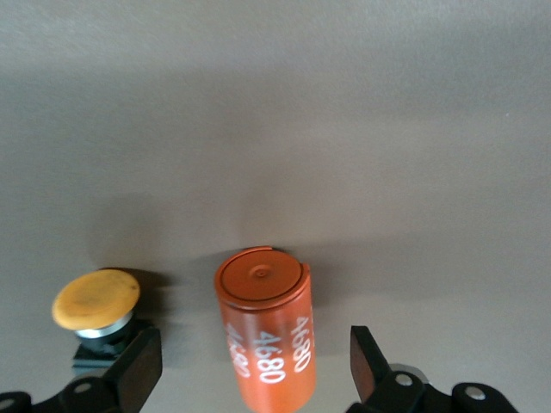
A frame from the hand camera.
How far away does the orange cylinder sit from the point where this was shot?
15.0 centimeters
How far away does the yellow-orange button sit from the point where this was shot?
16.5 centimeters
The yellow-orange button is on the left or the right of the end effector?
left
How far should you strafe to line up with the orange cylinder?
right: 0.5 centimeters
